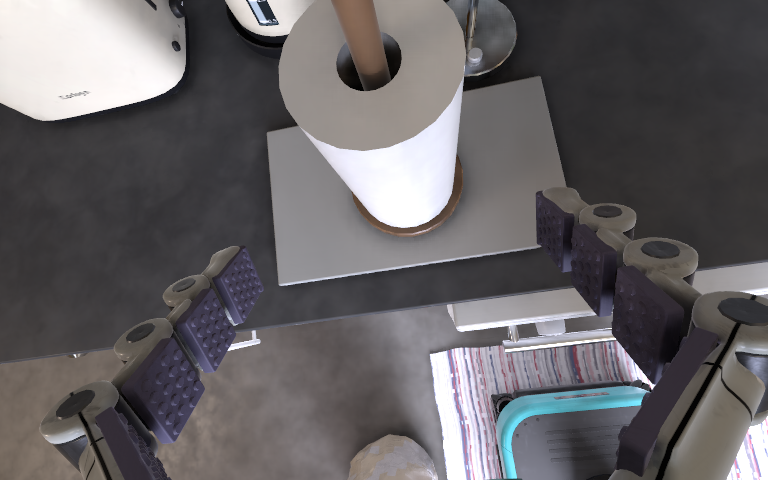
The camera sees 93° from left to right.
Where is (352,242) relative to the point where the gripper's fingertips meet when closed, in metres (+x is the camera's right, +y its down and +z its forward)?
(-0.041, 0.002, 0.302)

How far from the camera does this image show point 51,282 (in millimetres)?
518

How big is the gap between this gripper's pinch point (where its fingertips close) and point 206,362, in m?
0.077

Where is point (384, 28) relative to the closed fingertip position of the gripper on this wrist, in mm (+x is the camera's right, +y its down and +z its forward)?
(-2, -129, 71)

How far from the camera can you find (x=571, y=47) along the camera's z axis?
45.7 centimetres

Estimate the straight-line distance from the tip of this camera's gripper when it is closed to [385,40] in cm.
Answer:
14.7

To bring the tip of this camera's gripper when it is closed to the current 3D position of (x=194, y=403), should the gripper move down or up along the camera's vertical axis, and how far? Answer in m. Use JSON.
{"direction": "down", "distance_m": 0.046}

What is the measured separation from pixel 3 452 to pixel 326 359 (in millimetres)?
1377

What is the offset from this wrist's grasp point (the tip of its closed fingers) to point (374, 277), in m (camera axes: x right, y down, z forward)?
(-0.014, 0.045, 0.298)

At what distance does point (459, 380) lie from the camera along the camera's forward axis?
1237mm

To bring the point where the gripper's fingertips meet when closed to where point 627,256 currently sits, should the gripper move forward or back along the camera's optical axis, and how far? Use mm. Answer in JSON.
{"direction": "back", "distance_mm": 58}

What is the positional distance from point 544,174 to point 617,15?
22.8cm

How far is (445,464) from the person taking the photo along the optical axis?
1.197m

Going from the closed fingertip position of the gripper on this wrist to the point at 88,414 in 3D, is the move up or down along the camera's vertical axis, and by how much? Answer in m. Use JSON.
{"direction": "down", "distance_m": 0.038}

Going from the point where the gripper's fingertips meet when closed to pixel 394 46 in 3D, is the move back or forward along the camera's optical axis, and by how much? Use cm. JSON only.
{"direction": "forward", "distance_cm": 7.7}

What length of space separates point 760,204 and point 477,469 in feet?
3.655

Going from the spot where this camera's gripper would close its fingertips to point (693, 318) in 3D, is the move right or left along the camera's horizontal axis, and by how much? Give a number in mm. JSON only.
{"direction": "right", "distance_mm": 60}

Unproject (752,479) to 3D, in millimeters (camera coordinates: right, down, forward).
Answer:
(1075, 699, 1070)

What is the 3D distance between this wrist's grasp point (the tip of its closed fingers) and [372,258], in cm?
29.6

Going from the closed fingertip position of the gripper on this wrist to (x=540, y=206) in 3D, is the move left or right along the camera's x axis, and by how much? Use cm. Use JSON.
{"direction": "right", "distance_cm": 5.6}
